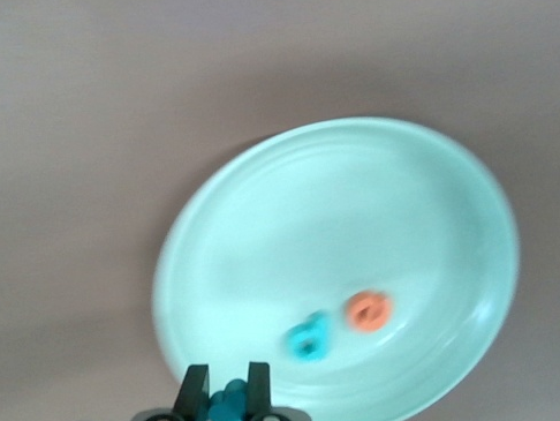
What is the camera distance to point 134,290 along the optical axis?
0.823 ft

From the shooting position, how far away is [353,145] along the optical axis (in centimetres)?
23.3

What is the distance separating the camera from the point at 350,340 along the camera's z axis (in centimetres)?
28.0

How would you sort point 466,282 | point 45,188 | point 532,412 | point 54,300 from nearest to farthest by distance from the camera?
point 45,188 → point 54,300 → point 466,282 → point 532,412

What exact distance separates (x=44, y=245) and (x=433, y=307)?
0.23 meters

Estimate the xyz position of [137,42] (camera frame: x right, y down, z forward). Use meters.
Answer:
(-0.067, -0.079, 0.210)

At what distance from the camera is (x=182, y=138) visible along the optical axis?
22.8 cm

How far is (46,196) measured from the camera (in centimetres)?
22.6

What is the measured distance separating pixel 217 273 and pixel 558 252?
0.696 ft

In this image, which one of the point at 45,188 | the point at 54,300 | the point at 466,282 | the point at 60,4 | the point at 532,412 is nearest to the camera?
the point at 60,4

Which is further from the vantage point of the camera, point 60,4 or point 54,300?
point 54,300

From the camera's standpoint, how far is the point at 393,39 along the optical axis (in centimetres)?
22.7

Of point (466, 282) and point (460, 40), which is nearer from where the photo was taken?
point (460, 40)

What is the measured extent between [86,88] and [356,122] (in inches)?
5.13

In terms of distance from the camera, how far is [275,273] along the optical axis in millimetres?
257

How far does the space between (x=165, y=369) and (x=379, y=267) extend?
0.15 metres

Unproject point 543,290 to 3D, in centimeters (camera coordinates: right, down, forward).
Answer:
(17.0, 5.2, 29.1)

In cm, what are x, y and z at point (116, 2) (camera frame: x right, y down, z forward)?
(-7.5, -9.5, 20.4)

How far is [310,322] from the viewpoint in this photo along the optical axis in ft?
0.88

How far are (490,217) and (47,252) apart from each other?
0.790ft

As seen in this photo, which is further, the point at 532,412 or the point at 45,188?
the point at 532,412

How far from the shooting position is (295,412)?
5.88 inches

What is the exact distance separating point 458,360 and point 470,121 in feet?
0.47
